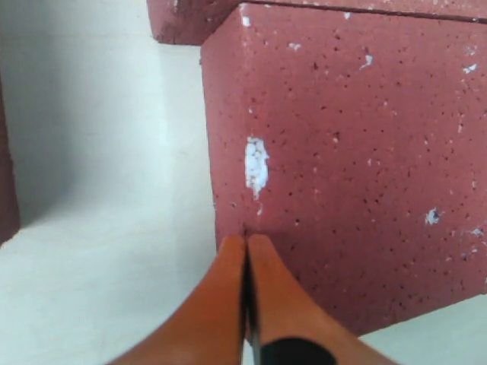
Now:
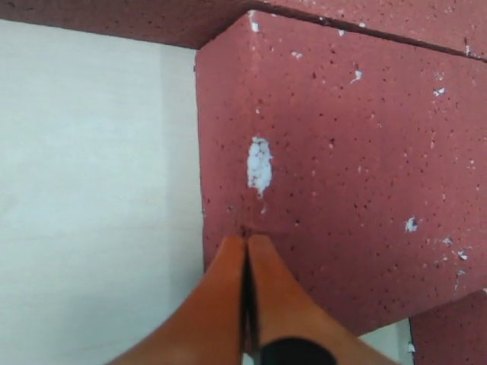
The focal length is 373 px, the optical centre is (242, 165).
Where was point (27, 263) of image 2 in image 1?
hidden
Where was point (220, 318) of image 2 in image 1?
on the gripper
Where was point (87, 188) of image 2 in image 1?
hidden
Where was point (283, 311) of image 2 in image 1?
on the gripper
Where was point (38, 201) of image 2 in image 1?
hidden
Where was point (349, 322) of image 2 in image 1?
moved
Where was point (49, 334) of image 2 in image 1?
hidden
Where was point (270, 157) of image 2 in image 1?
moved
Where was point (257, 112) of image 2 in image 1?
moved
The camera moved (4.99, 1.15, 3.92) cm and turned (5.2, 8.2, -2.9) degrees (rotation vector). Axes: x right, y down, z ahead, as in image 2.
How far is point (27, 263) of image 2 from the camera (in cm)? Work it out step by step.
Match in image 1: hidden, so can't triangulate
Depth ≈ 12.5 cm
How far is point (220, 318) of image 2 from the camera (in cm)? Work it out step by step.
Match in image 1: it moves with the camera, so can't triangulate
Depth ≈ 7.3 cm
